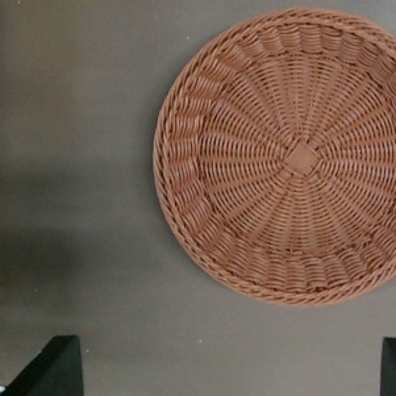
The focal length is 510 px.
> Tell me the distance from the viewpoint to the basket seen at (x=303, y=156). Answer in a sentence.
The basket seen at (x=303, y=156) sits 0.523 m from the camera.
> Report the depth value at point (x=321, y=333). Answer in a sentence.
The estimated depth of point (x=321, y=333) from the camera is 0.579 m.
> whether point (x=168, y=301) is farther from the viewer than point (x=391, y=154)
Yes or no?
yes
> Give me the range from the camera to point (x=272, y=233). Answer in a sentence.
Seen from the camera, point (x=272, y=233) lies at a depth of 0.548 m.
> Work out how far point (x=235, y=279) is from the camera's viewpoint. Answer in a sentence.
From where the picture was taken, point (x=235, y=279) is about 0.523 m away.
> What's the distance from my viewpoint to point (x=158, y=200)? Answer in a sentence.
Looking through the camera, point (x=158, y=200) is about 0.578 m away.
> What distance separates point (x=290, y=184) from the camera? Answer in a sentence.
Point (x=290, y=184) is at a depth of 0.533 m.
